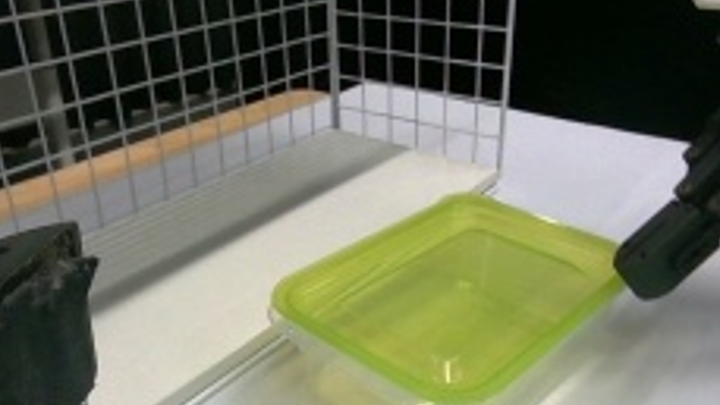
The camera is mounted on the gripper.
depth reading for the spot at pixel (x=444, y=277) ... 34.2 centimetres.
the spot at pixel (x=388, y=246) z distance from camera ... 32.8 centimetres.
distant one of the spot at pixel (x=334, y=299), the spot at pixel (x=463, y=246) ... The spot at pixel (x=463, y=246).
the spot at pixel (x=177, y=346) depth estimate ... 31.0 centimetres.
